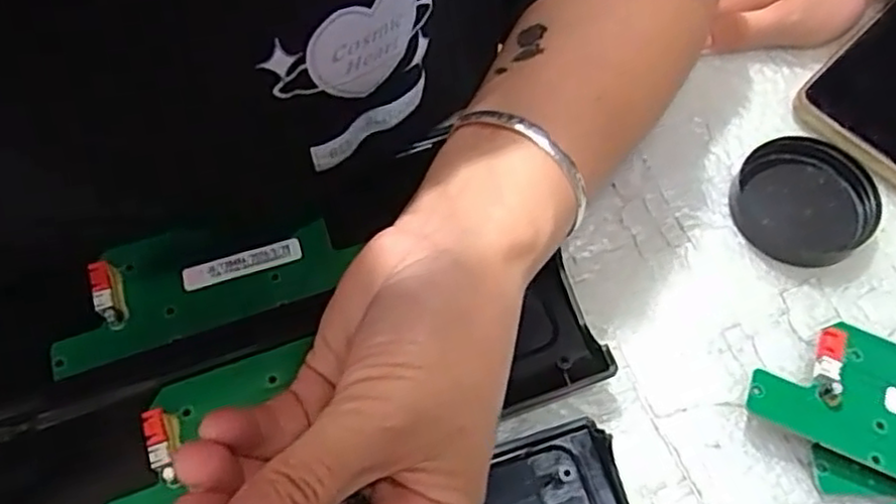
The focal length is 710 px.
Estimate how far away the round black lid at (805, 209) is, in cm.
30.9
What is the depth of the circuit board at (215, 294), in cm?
29.5
